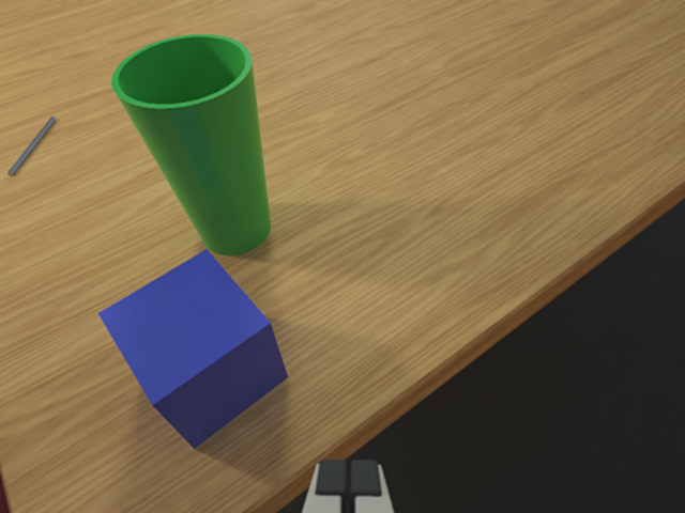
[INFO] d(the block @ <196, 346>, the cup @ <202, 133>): 0.097 m.
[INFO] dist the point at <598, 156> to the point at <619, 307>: 0.979 m.
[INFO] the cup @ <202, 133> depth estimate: 0.217 m.
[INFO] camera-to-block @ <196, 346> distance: 0.196 m.
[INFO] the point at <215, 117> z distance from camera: 0.214 m.
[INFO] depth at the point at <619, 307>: 1.160 m.
